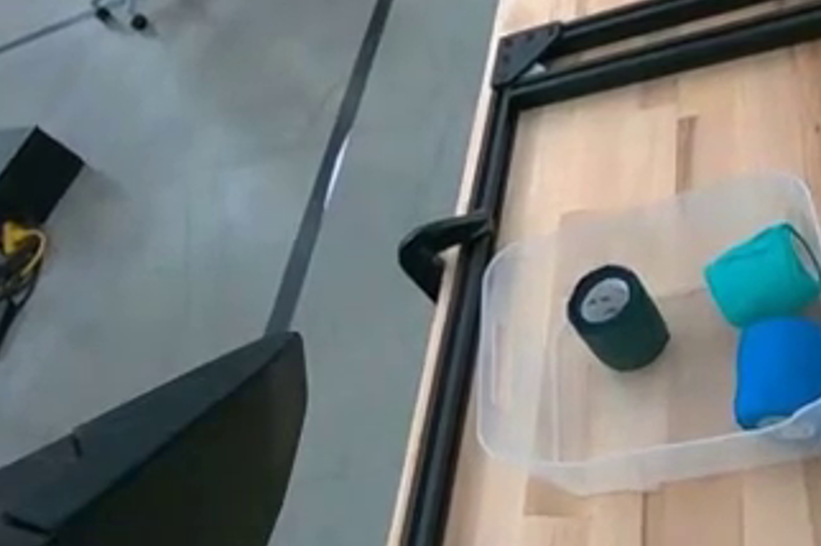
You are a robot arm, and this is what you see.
Query: Could a small leftward step, from the camera's view, help line the gripper up with the teal roll near (766, 284)?
Result: no
Query: If a spotlight sweeping sideways lit the blue roll near (789, 348) first and then the dark green roll near (613, 312), which way was it moving, left or right?
Result: left
Query: Does hugging the left side of the frame give less or more clearance from the blue roll near (789, 348) than hugging the right side?
Result: more
Query: Reading the scene right to left like a line of text, which comes first, the dark green roll near (613, 312) or the teal roll near (766, 284)?
Result: the teal roll
